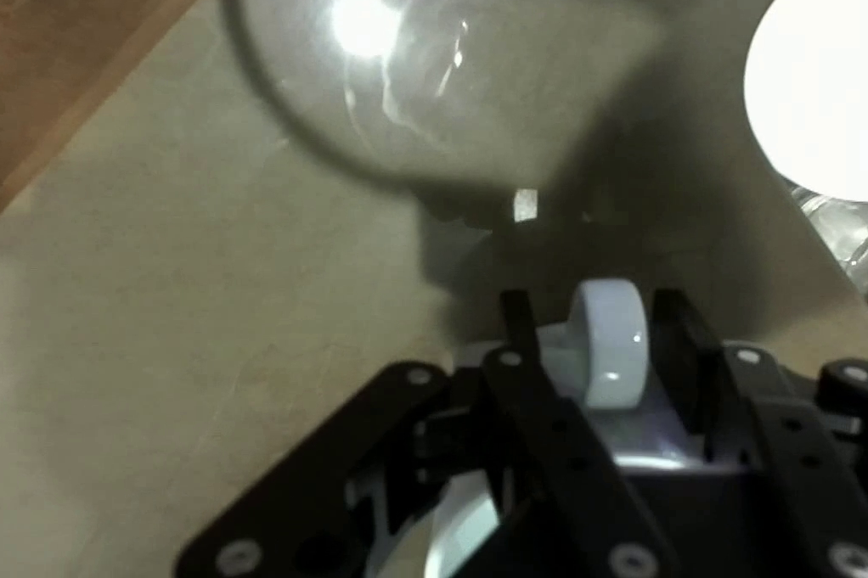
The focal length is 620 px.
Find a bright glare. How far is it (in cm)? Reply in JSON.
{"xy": [363, 19], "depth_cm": 16.2}
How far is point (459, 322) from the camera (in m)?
0.20
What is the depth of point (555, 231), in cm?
18.8
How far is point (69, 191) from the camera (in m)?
0.18
